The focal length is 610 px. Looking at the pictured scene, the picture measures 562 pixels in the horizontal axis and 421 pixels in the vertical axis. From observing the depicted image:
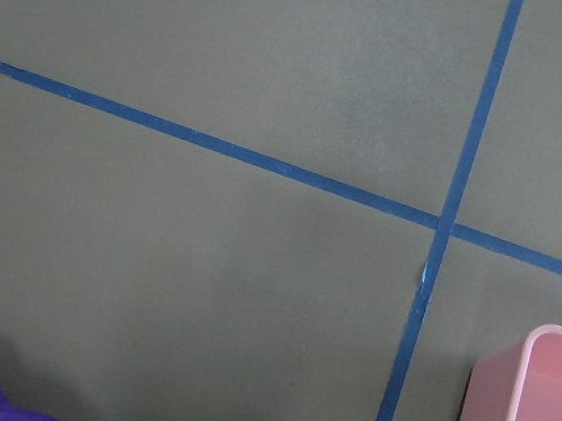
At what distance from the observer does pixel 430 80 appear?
460 mm

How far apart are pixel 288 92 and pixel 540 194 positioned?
0.20 m

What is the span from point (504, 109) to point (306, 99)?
0.484ft

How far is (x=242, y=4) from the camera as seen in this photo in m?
0.48

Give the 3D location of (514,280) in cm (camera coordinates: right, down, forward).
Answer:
(16.0, 4.8, 41.9)

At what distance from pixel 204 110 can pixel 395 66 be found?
14.9 cm

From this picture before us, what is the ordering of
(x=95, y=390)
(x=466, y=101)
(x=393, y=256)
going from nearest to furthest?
(x=95, y=390) → (x=393, y=256) → (x=466, y=101)

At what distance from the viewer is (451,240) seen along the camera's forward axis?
0.43 metres

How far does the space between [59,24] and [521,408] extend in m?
0.43

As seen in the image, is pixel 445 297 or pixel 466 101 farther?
pixel 466 101

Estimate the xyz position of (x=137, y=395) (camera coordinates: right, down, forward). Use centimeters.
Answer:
(-9.4, 12.1, 39.2)

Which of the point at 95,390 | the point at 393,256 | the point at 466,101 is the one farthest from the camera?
the point at 466,101

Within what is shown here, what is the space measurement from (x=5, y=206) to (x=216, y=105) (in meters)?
0.17

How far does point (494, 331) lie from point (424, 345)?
0.05 meters

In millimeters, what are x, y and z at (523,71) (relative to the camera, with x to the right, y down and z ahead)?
(183, -105, 465)

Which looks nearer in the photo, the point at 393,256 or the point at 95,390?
the point at 95,390

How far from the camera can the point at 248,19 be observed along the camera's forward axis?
0.47 m

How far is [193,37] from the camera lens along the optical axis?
0.47m

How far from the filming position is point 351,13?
18.72 inches

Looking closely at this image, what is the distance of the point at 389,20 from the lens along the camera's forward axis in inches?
18.68

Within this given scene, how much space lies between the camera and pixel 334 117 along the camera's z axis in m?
0.45

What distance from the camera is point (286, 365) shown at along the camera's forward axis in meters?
0.40

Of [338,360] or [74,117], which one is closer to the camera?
[338,360]
